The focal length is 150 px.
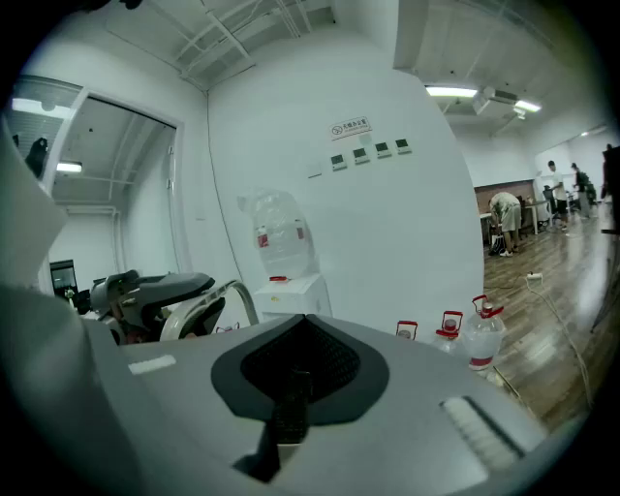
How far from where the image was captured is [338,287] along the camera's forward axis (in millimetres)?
825

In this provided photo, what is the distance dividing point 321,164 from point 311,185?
0.439 ft

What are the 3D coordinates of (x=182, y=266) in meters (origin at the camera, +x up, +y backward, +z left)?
(-0.149, -0.841, 0.907)

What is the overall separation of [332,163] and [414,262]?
0.70m

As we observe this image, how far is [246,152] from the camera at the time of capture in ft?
2.88

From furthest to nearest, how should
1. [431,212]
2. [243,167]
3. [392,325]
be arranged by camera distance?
[243,167]
[392,325]
[431,212]

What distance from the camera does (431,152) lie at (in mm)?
580

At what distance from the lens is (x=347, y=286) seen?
2.657ft

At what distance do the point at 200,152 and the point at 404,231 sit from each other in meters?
1.65

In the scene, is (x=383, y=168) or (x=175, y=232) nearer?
(x=383, y=168)

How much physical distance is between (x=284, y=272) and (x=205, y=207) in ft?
2.96

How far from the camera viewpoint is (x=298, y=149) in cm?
78.0

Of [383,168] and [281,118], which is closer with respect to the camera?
[383,168]

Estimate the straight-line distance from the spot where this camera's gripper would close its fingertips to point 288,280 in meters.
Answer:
0.59

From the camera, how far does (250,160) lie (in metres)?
0.88

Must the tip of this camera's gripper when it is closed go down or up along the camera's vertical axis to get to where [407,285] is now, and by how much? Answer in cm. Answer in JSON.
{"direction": "down", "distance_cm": 16.6}

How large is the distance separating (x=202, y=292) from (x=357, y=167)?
833 millimetres

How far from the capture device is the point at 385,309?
764 mm

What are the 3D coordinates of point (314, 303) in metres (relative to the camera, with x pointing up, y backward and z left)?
(-0.262, -0.638, -0.018)

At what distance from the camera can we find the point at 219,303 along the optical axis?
0.421 feet

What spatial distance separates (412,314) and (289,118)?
1.44 m

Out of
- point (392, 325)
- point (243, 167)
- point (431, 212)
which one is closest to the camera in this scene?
point (431, 212)

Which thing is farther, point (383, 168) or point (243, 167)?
point (243, 167)

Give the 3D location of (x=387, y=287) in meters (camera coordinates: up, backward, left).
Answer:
(-0.231, -0.745, -0.433)

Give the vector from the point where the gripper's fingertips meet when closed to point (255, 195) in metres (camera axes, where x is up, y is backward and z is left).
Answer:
(0.282, -0.510, 0.240)

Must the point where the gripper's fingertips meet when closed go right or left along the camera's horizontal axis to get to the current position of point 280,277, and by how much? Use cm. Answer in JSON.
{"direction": "left", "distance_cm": 13.2}

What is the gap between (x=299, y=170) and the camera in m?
0.80
